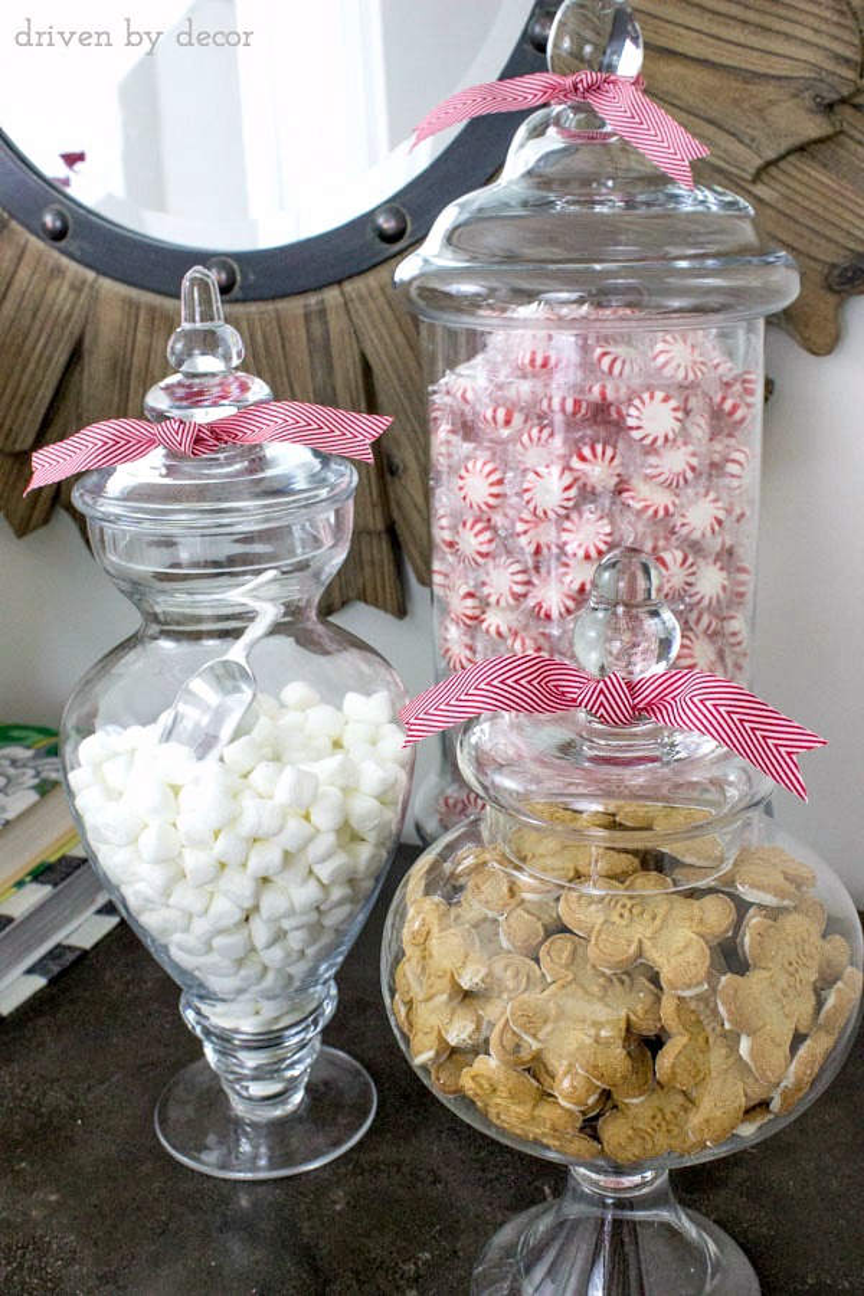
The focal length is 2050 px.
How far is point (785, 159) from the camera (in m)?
0.799
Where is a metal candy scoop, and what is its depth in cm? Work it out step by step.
Pixel: (221, 686)
Opposite edges: (187, 746), (277, 573)
Span in the image = √((277 - 187)² + (746 - 573)²) = 195 px
Real span ≈ 6.8 cm
Distance = focal length · real span / span in the image = 2050 · 6.8 / 195 = 71.5 cm
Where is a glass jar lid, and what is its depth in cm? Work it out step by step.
Pixel: (611, 756)
Opposite edges: (585, 840), (654, 563)
Span in the image = √((654 - 585)² + (840 - 563)²) = 285 px
Real span ≈ 8.6 cm
Distance = focal length · real span / span in the image = 2050 · 8.6 / 285 = 61.9 cm
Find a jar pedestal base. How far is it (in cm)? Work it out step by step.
Pixel: (267, 1139)
Opposite edges: (157, 1134), (376, 1108)
Span in the image = √((376 - 157)² + (1134 - 1108)²) = 221 px
Real span ≈ 8.4 cm
Distance = focal length · real span / span in the image = 2050 · 8.4 / 221 = 77.9 cm
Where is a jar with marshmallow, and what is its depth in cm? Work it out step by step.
Pixel: (235, 761)
Opposite edges: (199, 271), (271, 1171)
Span in the image = √((271 - 199)² + (1171 - 271)²) = 903 px
Real span ≈ 31.9 cm
Distance = focal length · real span / span in the image = 2050 · 31.9 / 903 = 72.4 cm
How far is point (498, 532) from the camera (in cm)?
74.9
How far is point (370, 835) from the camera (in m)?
0.735
